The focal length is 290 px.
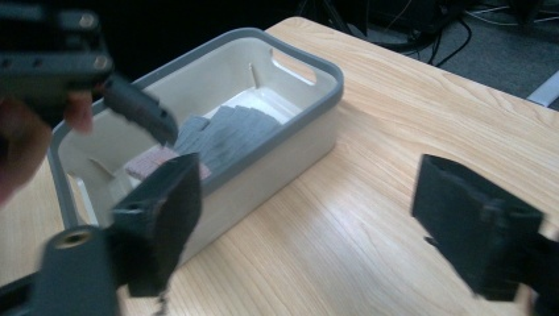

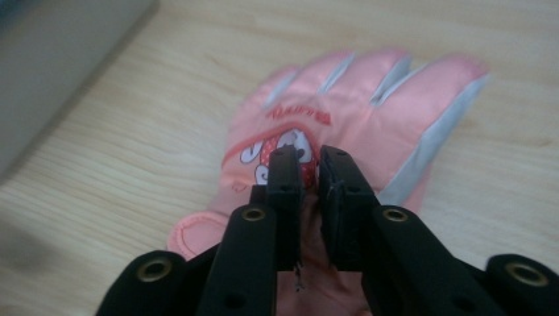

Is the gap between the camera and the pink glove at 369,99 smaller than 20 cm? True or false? true
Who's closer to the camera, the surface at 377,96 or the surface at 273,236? the surface at 273,236
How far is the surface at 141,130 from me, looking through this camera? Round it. 23 cm
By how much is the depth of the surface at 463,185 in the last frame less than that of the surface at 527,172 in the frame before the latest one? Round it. 8 cm
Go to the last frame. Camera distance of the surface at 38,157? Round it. 22 cm
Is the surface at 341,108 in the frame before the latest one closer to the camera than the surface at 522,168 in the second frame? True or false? false
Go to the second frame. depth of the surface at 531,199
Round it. 18 cm
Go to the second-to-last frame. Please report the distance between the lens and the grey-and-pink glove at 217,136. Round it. 34 cm
